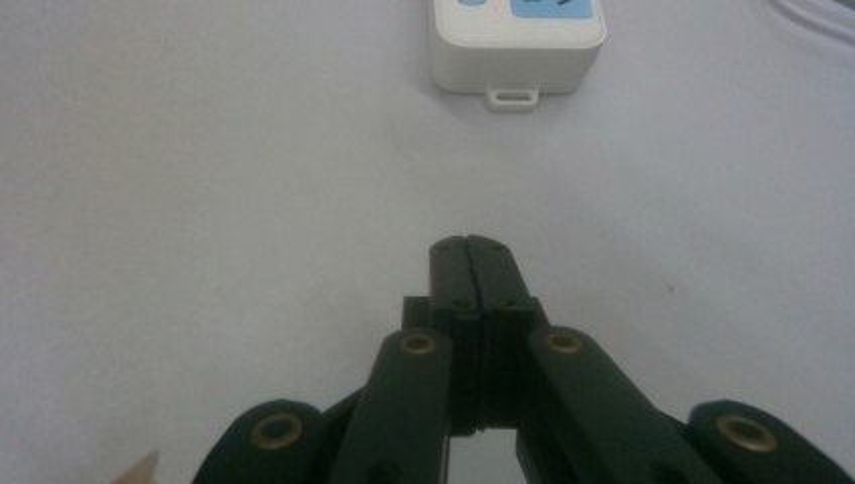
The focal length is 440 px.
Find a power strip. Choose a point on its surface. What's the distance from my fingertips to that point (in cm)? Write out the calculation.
Where the fingertips would meet: at (461, 267), depth ≈ 11.2 cm
Power strip: at (515, 47), depth ≈ 17.2 cm
Ahead = object depth − fingertip depth = 17.2 − 11.2 = 6.0 cm
Right of the fingertips ≈ 2.6 cm
Down from the fingertips ≈ -8.3 cm
Total distance = √(ahead² + right² + down²) = √(6.0² + 2.6² + (-8.3)²) = 10.6 cm
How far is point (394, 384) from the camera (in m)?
0.064
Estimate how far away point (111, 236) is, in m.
0.161
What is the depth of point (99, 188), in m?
0.168
